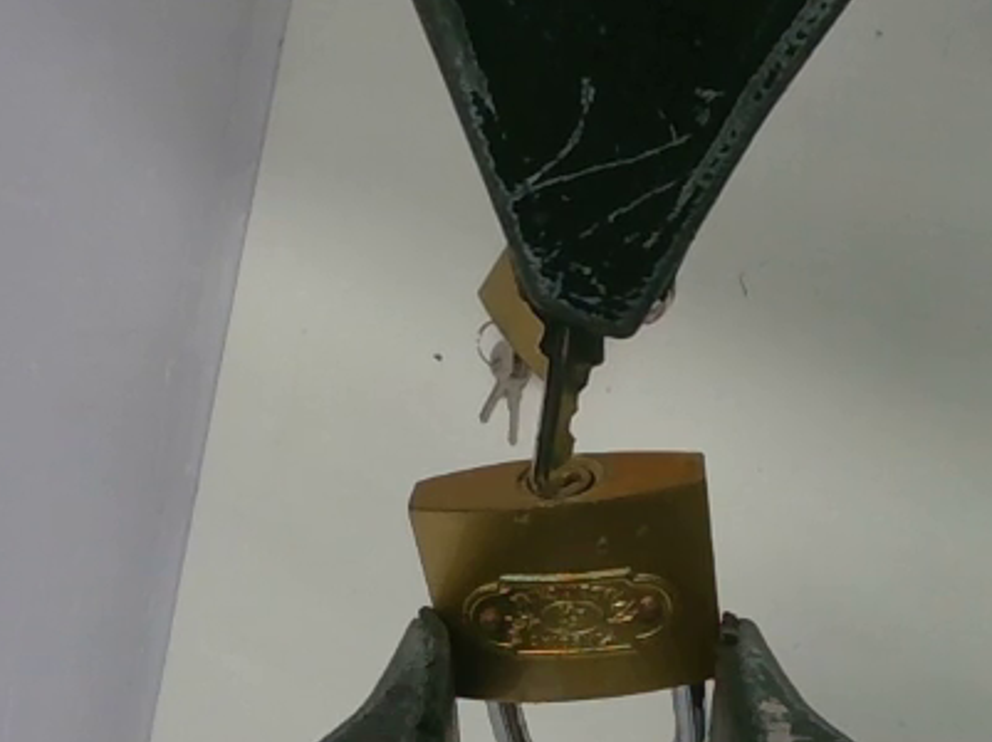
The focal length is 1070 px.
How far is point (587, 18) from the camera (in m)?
0.094
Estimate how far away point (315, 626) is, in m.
0.626
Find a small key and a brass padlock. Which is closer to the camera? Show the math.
Small key: pixel (510, 372), depth: about 51.4 cm
Brass padlock: pixel (575, 572), depth: about 12.9 cm
Comparison: 12.9 < 51.4
Answer: brass padlock
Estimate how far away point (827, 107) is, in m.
0.407
